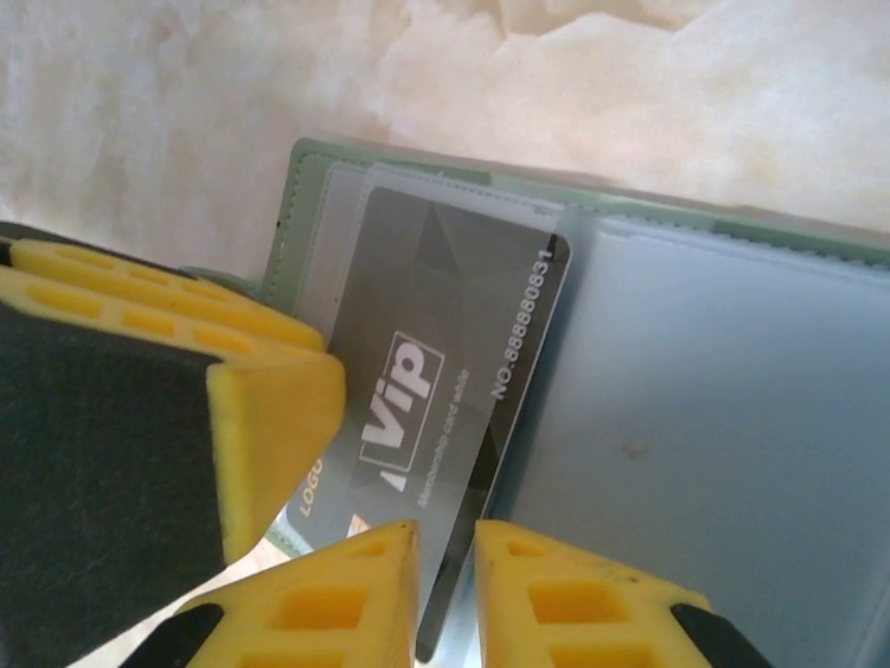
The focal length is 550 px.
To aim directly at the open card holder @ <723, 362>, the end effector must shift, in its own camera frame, up.
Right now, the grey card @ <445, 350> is four centimetres from the gripper tips.
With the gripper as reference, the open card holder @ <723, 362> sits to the right.
